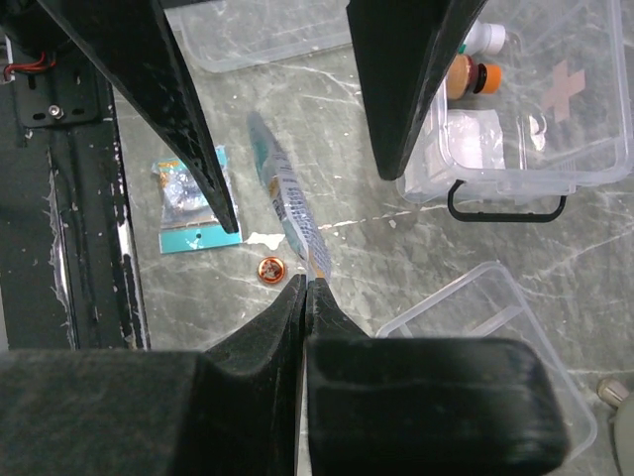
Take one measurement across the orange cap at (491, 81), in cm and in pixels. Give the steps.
Physical size ≈ 2.8 cm
Opposite edges: (489, 93), (495, 65)
Size in the image = √((495 - 489)² + (93 - 65)²) = 29 px
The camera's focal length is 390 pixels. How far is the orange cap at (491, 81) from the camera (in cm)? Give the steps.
Distance = focal length × physical size / size in the image = 390 × 2.8 / 29 = 37.7 cm
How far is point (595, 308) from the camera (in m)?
0.421
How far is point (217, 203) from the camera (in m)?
0.131
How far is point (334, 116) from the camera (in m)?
0.409
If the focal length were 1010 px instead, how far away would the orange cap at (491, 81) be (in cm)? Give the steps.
Distance = focal length × physical size / size in the image = 1010 × 2.8 / 29 = 97.5 cm
